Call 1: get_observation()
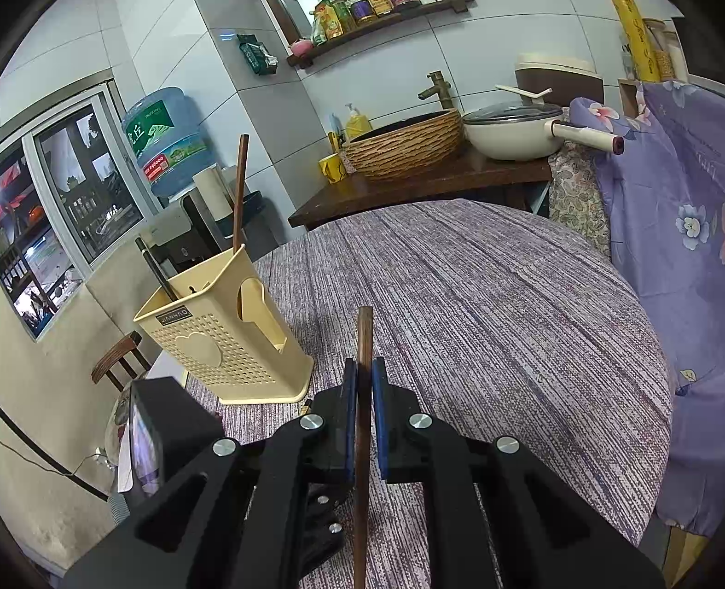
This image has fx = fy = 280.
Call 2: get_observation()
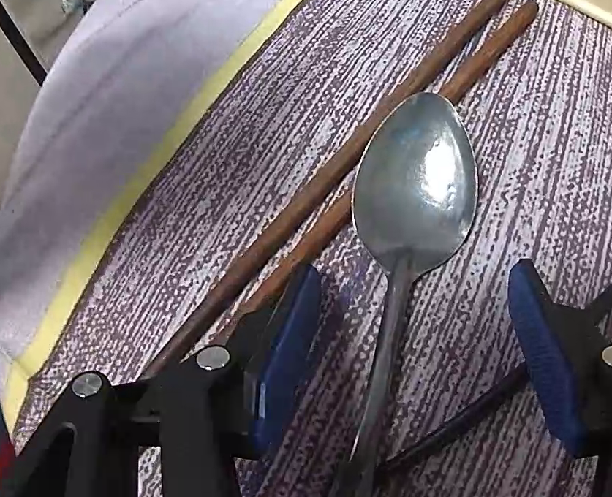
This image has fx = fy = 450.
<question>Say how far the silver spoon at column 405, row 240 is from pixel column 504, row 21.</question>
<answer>116 mm</answer>
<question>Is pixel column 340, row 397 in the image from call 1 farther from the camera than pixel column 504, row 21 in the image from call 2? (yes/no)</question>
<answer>no</answer>
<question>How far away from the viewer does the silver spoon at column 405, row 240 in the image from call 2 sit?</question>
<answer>126 mm</answer>
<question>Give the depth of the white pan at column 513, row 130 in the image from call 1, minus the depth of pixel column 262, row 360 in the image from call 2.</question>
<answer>393 mm</answer>
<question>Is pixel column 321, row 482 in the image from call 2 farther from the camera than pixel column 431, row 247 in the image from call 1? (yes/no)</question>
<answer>no</answer>
